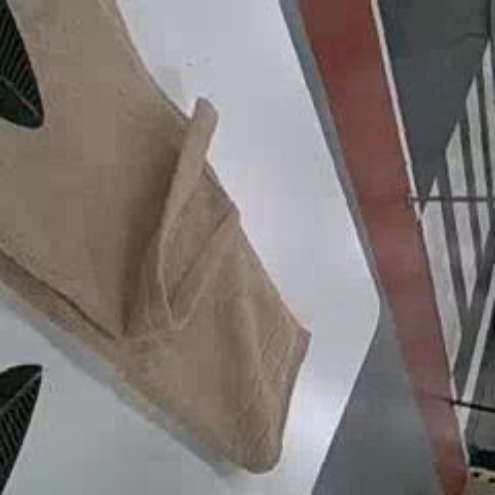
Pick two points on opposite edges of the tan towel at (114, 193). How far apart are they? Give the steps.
Actual size ≈ 17.0 cm
Edge pixels: (29, 300), (178, 113)
Apparent size = √((178 − 29)² + (300 − 113)²) = 239 px
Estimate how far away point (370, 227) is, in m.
2.75
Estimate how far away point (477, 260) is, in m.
5.05
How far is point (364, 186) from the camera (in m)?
2.64
